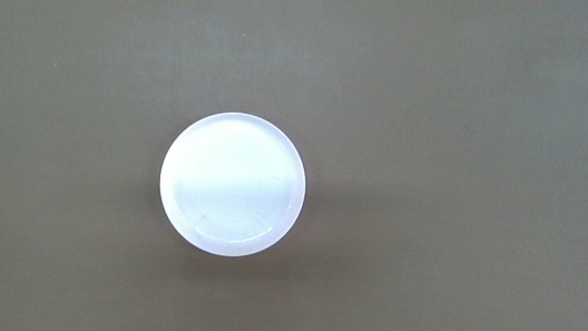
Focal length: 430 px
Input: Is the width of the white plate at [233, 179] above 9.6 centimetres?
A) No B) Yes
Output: B) Yes
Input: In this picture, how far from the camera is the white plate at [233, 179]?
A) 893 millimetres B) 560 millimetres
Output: B) 560 millimetres
